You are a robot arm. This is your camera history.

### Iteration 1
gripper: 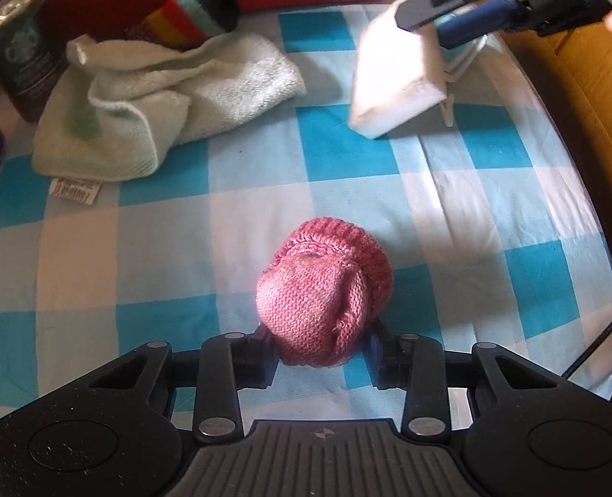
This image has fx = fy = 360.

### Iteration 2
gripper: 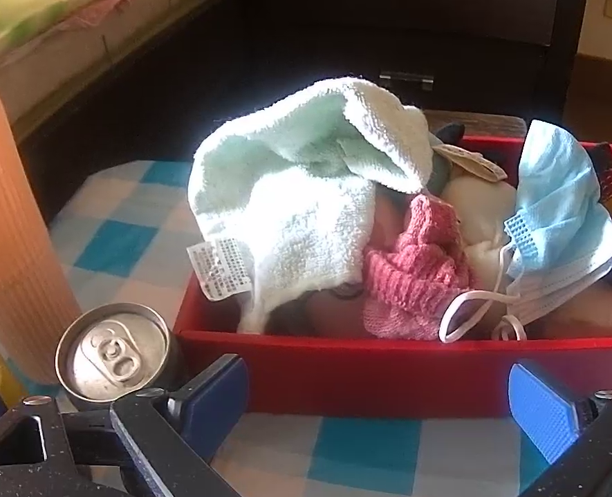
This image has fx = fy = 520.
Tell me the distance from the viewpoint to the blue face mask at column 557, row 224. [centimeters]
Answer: 24.2
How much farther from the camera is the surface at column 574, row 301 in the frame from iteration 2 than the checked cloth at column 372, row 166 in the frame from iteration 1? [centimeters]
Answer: 7.3
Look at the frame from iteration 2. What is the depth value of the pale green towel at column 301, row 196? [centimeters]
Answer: 25.9
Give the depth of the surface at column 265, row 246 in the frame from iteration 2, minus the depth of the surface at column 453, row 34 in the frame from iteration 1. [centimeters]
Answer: 8.4
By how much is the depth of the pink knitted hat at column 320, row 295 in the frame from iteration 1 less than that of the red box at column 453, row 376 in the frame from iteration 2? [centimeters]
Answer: 12.4
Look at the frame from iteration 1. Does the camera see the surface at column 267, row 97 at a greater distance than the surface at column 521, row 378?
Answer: yes
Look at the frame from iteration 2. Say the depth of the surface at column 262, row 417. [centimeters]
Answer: 28.0
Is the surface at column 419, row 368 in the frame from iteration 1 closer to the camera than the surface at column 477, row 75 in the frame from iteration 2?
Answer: yes
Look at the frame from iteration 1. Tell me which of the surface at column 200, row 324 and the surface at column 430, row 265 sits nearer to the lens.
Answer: surface at column 200, row 324
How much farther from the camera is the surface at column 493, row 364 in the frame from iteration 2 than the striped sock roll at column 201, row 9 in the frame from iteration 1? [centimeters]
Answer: 4.8
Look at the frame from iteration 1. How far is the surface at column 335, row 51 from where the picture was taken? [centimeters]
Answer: 21.5
